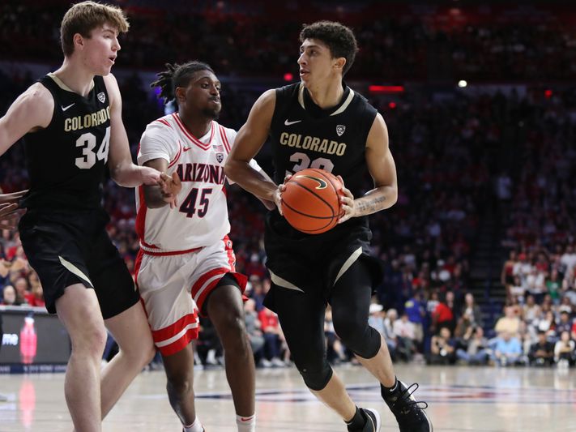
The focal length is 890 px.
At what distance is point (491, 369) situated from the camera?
17.3 meters

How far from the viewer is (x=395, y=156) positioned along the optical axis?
92.6 feet

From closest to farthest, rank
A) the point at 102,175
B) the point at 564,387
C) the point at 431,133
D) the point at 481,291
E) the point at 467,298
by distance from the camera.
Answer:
the point at 102,175
the point at 564,387
the point at 467,298
the point at 481,291
the point at 431,133

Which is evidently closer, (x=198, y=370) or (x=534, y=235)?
(x=198, y=370)

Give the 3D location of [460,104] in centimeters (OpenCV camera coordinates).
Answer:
(581, -373, 2991)

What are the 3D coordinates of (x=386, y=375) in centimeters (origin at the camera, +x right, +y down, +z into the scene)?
(58, 94, 526)

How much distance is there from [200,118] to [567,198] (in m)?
21.0

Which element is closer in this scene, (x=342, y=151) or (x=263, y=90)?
(x=342, y=151)

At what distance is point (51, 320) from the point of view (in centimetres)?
1385

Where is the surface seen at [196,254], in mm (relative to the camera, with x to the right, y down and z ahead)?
(-567, 241, 5502)

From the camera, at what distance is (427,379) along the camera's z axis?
1329cm

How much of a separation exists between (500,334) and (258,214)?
897cm

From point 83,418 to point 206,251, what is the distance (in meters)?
1.63

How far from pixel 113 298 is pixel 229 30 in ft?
86.6

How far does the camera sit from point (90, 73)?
4.64m

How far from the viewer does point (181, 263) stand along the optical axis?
546cm

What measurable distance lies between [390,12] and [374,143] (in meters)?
28.5

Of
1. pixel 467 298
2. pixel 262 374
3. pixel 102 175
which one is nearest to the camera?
pixel 102 175

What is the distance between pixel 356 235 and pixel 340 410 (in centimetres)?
104

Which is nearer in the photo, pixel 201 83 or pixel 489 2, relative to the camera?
pixel 201 83

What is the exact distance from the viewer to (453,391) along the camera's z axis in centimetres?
1073

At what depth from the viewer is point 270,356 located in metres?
17.0

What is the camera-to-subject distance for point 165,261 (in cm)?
550
